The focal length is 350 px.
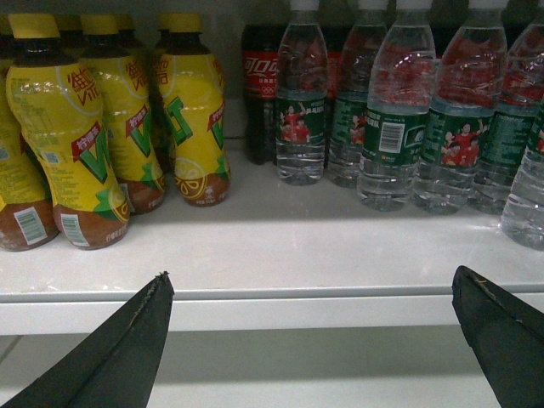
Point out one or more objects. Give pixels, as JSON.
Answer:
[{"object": "water bottles", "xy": [394, 127]}]

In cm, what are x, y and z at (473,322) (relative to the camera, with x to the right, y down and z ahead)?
(5.2, 2.9, 9.1)

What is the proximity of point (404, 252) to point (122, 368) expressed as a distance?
1.021ft

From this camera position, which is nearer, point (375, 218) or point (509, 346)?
point (509, 346)

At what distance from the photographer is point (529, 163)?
32.3 cm

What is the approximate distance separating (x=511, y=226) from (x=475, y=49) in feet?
0.59

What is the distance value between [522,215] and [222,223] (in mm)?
309

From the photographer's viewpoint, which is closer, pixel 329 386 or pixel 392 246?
pixel 392 246

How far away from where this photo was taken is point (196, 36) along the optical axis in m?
0.34

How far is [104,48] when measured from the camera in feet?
1.03

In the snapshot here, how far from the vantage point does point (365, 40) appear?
0.37m

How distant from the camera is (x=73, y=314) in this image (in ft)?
0.93

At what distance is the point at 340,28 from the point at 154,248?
330 mm

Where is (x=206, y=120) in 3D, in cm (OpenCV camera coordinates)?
(-7.7, -9.8, 35.8)

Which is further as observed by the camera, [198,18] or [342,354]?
[342,354]

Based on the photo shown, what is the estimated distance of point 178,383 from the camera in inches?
18.94

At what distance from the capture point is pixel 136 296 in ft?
0.29

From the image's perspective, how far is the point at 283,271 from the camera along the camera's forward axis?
0.32m
